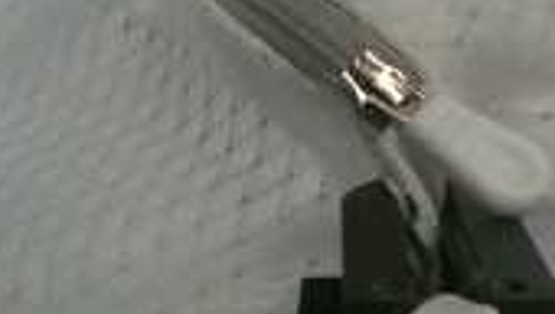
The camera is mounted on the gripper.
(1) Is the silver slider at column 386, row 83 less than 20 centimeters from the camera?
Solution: Yes.
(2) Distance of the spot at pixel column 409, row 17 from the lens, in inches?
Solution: 5 inches.
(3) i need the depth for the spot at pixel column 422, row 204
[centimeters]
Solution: 9 centimeters.
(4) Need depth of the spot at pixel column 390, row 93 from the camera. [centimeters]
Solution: 10 centimeters.
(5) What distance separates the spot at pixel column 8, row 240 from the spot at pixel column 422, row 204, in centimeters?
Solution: 9 centimeters.
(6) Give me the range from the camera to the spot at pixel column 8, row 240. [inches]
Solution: 6 inches.
